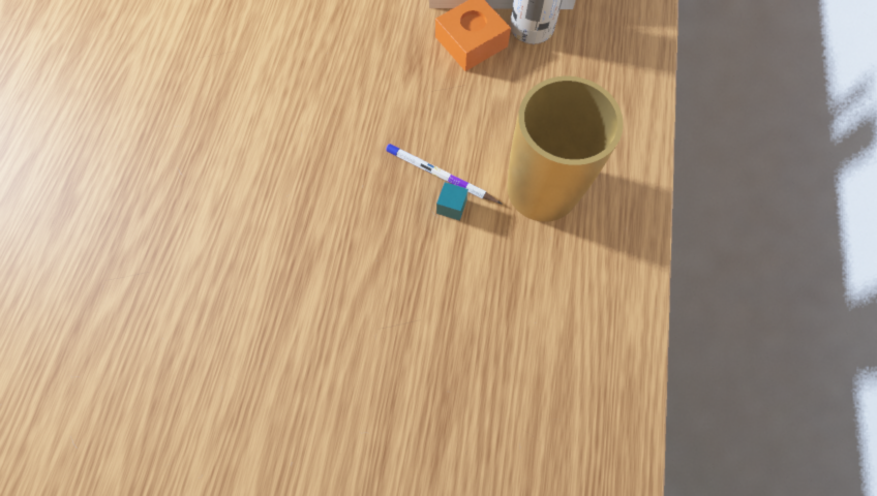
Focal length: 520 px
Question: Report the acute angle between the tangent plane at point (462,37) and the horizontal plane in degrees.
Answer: About 1°.

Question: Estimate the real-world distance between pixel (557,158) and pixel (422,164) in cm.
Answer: About 17.9 centimetres.

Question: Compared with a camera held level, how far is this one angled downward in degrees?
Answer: About 70°.

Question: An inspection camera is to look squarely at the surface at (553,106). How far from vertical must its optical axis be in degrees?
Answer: About 89°.

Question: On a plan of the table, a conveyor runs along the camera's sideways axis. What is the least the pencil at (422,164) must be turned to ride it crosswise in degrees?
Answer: About 59°.

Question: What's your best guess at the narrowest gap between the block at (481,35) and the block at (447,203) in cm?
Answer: About 16.0 centimetres.

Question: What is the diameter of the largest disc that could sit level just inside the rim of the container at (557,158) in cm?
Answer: About 7.8 centimetres.

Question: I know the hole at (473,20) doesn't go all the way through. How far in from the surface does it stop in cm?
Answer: About 0.6 centimetres.

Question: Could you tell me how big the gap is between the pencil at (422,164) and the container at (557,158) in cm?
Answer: About 1.0 centimetres.

